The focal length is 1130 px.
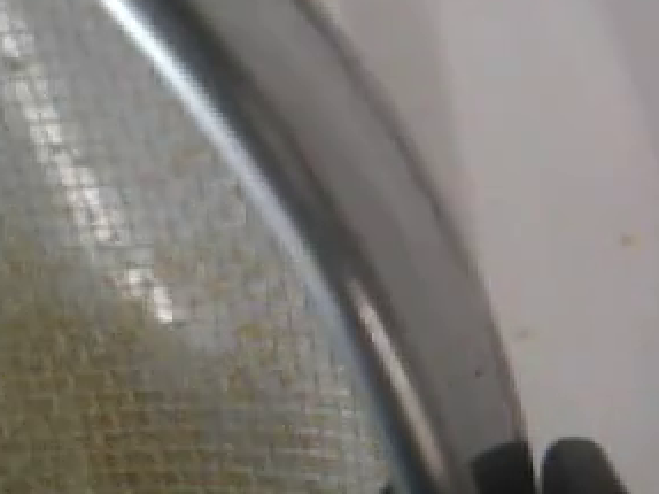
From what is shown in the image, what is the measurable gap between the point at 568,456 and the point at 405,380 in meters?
0.03

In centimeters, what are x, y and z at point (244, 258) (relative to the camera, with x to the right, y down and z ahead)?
(-1.0, 0.1, 14.2)

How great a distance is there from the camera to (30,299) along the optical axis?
153mm

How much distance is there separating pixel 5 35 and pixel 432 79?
0.172 feet

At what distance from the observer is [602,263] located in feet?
0.48

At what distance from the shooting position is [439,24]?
0.474ft

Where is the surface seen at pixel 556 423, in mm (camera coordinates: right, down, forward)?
(32, 25, 157)

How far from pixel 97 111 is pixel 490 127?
0.160 ft

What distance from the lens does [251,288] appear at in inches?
5.60

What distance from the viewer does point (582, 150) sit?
142 mm

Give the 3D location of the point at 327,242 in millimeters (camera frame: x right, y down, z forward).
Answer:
(0, 0, 84)

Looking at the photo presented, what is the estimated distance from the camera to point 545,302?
15.1 centimetres

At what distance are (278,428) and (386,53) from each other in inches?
1.96

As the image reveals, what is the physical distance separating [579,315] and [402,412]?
70mm

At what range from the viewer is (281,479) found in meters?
0.14

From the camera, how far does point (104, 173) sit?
145mm

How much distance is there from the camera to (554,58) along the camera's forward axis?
14.0 cm
